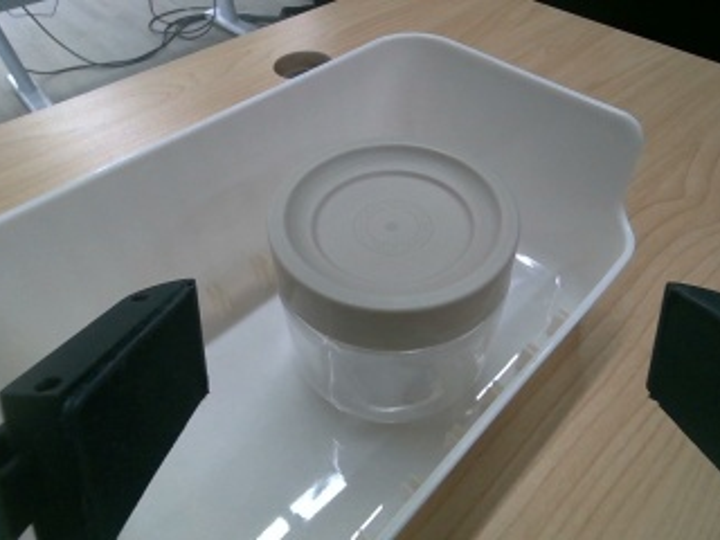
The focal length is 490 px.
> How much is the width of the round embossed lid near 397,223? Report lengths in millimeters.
72 millimeters
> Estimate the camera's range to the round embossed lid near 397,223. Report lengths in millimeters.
159 millimeters
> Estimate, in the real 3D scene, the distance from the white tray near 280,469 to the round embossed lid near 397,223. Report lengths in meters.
0.109 meters
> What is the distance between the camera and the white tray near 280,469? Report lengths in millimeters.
192 millimeters
